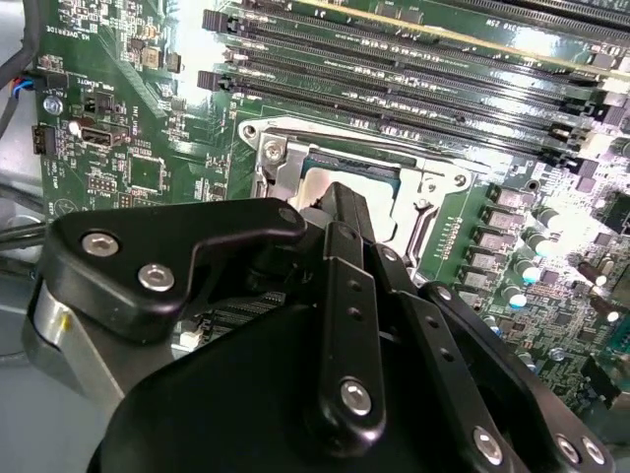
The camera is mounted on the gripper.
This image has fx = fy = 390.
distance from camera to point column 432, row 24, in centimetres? Approximately 14.8 centimetres.
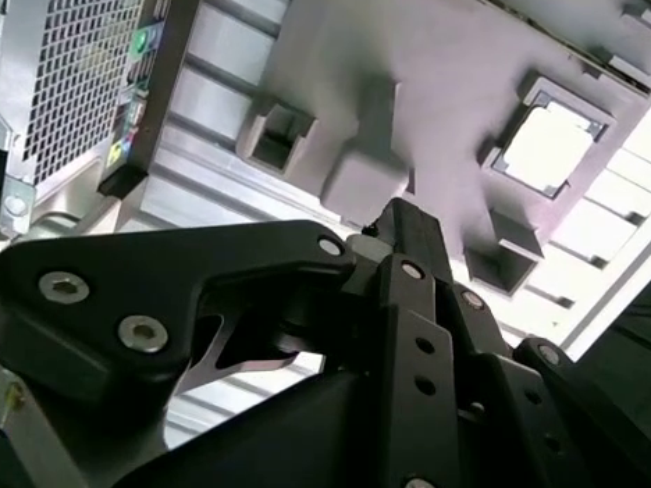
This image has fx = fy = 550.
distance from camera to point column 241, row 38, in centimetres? Approximately 33.9 centimetres.
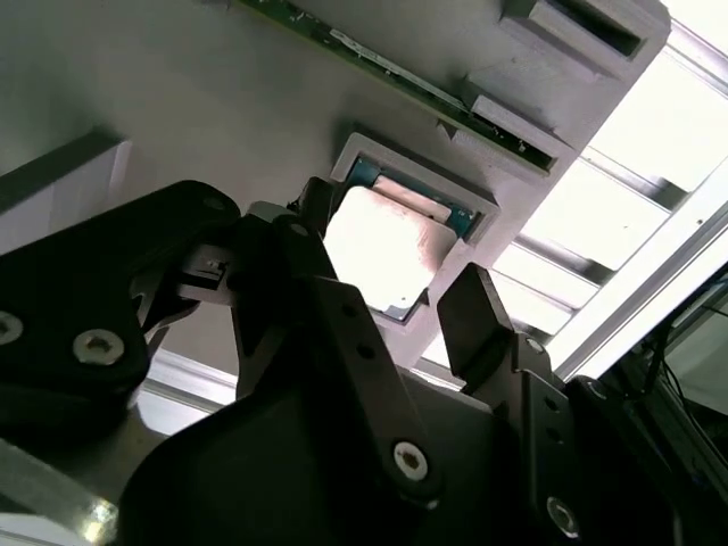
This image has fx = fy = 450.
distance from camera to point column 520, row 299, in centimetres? Approximately 19.9 centimetres.
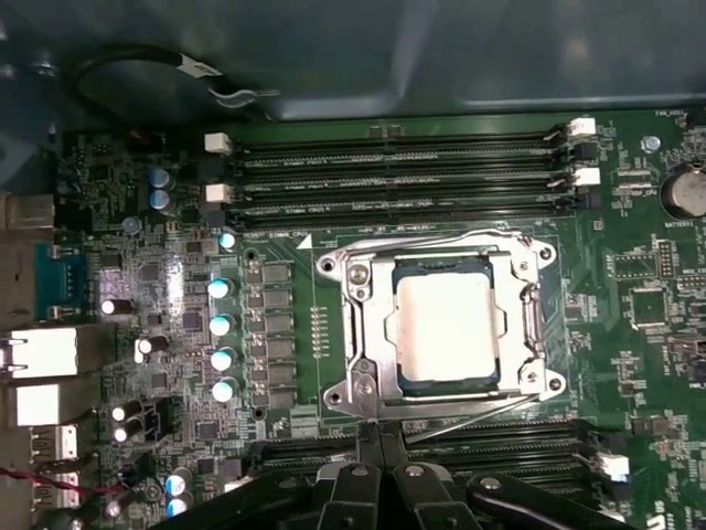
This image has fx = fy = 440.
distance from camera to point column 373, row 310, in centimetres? Approximately 18.1 centimetres.
